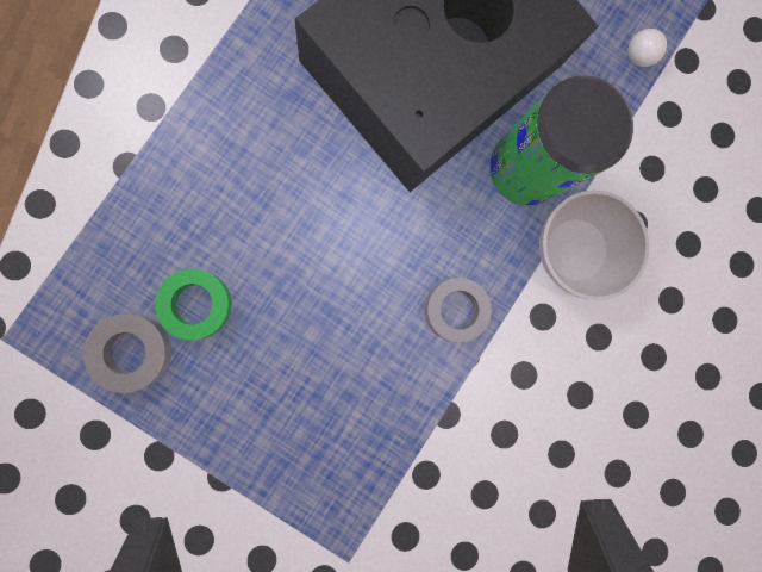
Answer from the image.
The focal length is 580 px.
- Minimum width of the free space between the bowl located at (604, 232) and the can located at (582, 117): 0.2 inches
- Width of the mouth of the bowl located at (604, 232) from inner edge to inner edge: 3.2 inches
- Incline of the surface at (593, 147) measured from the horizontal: 0 deg
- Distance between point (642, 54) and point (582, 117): 6.6 inches
